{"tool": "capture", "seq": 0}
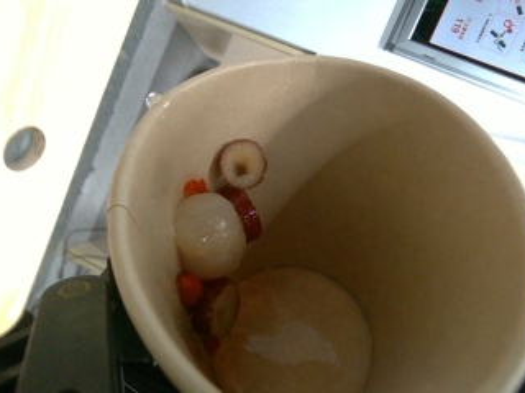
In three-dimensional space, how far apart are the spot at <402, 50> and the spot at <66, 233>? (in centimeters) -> 158 centimeters.
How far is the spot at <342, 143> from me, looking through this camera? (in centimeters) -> 11 centimeters.
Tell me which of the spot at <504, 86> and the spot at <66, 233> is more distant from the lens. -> The spot at <66, 233>.
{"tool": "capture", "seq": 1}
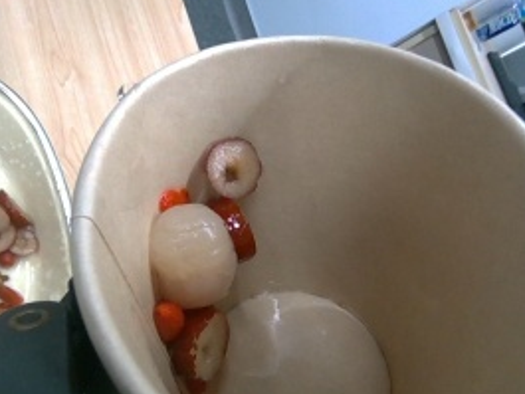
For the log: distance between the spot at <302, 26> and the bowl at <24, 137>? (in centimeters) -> 156 centimeters.
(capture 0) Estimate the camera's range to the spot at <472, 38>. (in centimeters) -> 130 centimeters.
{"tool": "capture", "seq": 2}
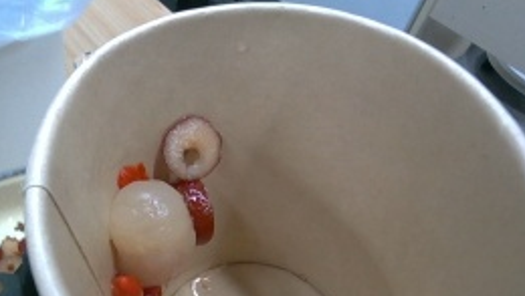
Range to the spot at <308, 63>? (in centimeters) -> 11 centimeters.
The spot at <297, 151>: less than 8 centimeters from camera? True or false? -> False.
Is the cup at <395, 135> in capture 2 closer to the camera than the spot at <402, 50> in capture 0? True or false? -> True.
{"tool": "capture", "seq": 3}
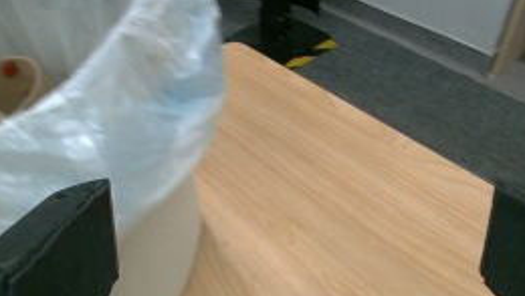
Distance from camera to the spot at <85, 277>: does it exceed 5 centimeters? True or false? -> True.
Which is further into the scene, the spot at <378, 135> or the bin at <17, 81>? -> The spot at <378, 135>.
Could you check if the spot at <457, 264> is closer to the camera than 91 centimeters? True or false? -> True.
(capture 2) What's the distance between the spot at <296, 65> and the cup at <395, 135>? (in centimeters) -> 3 centimeters.
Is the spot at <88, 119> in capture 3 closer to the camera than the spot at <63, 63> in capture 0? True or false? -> True.
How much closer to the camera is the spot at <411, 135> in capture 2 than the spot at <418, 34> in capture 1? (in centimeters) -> 127 centimeters.
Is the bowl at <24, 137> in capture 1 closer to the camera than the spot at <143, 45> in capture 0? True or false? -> True.
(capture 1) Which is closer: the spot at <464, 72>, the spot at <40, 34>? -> The spot at <40, 34>.
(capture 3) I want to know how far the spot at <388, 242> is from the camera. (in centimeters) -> 39 centimeters.
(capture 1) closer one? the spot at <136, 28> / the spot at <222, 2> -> The spot at <136, 28>.
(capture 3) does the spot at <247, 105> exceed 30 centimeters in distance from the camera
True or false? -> True.
